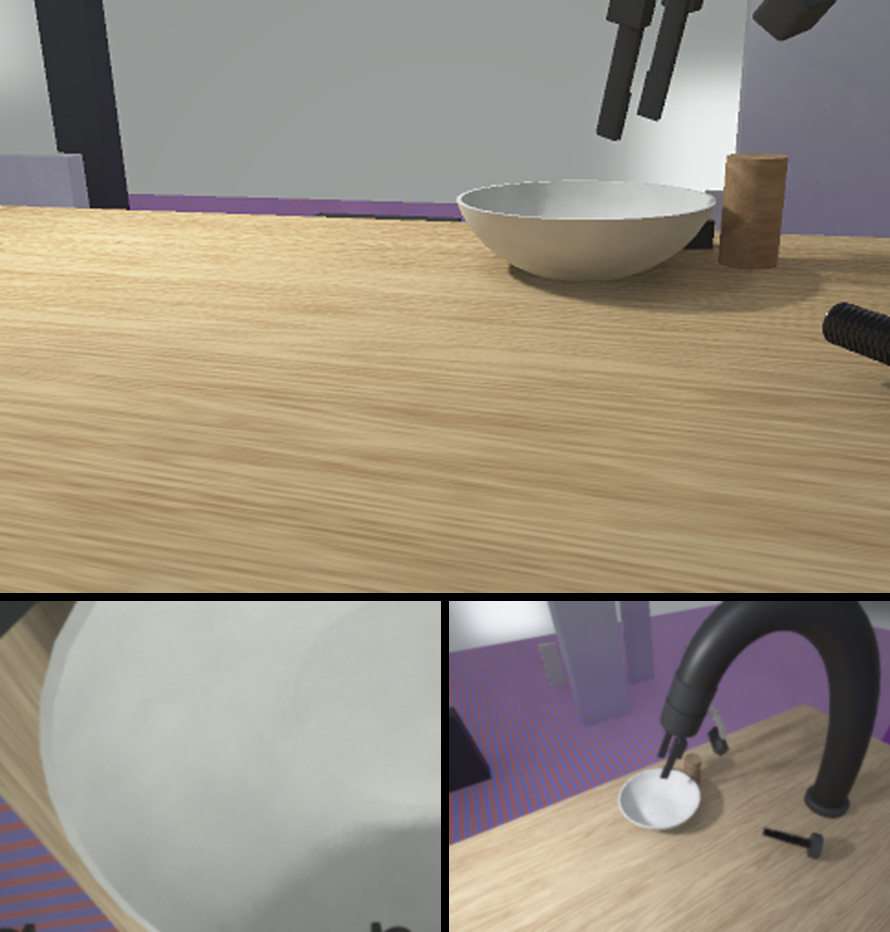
Q1. does the spot at (258, 803) sit further than 5.3in away from the lens
A1. yes

Q2. How far off is the spot at (28, 679) from whoever took this picture? In inches, please.
A2. 8.4

Q3. For my depth test, please say which of the spot at (357, 870) and the spot at (126, 790) is the farther object.
A3. spot at (357, 870)

Q4. Tell me how far it is between the spot at (3, 742) and the spot at (126, 790). In inches, please.
A4. 2.7

Q5. From the viewpoint of this shot, is the spot at (3, 742) under 16in away?
A5. yes

